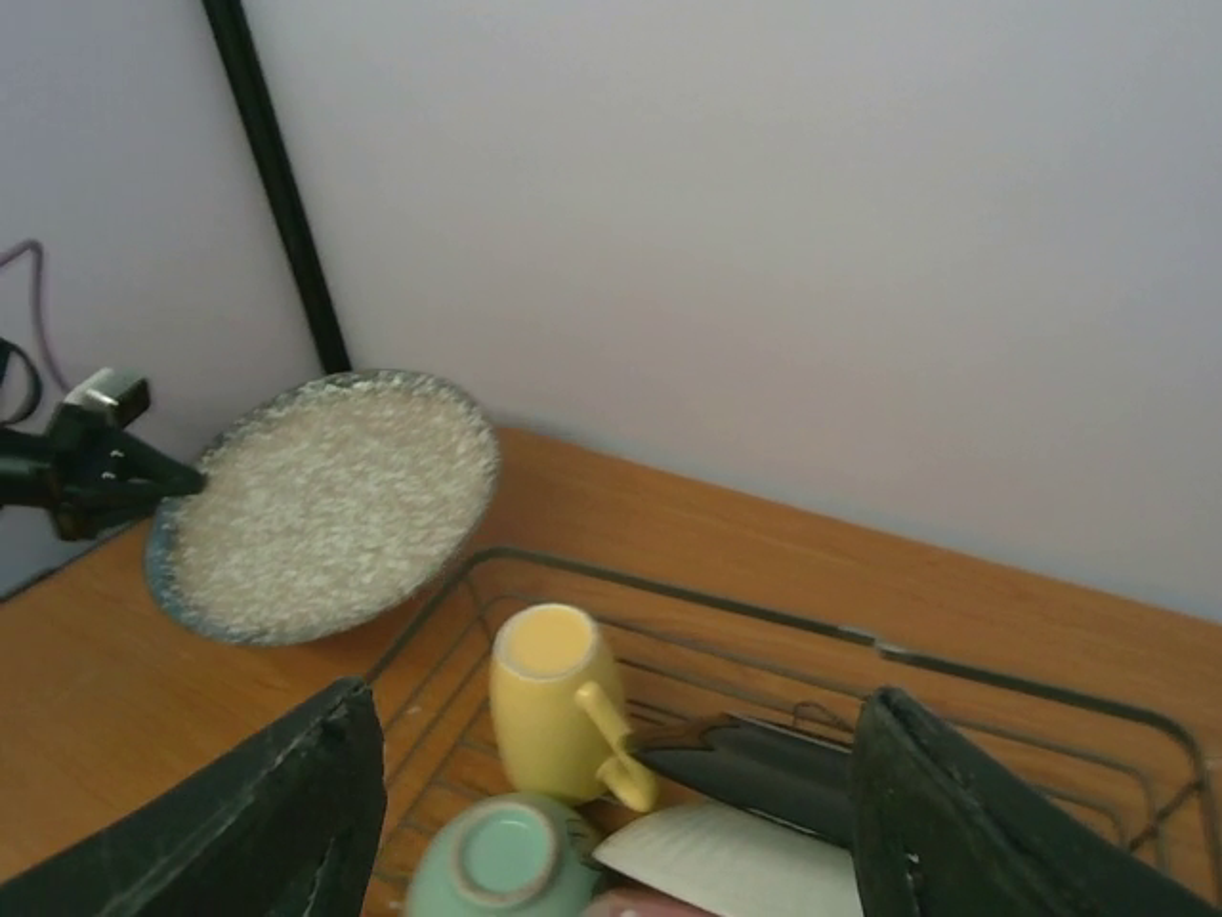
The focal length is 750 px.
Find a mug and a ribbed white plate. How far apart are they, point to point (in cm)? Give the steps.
Mug: pixel (562, 730), depth ~ 40.1 cm
Ribbed white plate: pixel (711, 854), depth ~ 25.6 cm
Difference across the image ~ 6.2 cm
Depth difference = 40.1 - 25.6 = 14.5 cm
Straight-line distance = sqrt(difference across the image**2 + depth difference**2) = sqrt(6.2**2 + 14.5**2) = 15.8 cm
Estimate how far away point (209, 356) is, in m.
0.858
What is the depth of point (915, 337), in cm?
55.6
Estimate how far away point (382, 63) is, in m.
0.695
